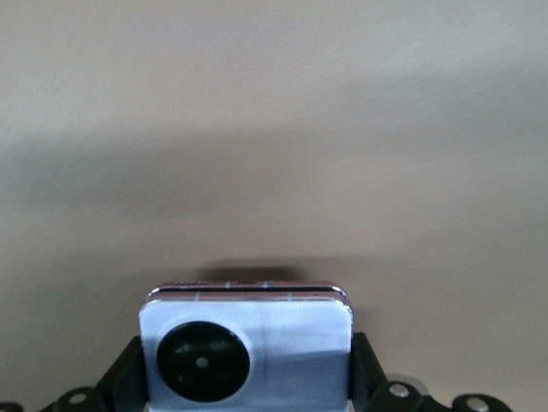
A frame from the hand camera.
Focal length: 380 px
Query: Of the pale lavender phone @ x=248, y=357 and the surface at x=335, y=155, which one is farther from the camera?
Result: the surface at x=335, y=155
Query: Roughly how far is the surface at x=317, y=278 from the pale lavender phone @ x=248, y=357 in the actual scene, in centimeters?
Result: ~5.3 cm
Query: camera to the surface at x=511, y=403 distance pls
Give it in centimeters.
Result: ~18.3 cm
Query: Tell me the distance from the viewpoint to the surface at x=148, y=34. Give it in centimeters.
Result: ~14.2 cm
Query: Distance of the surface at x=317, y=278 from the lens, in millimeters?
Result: ~166 mm
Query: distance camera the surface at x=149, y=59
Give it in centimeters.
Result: ~14.4 cm
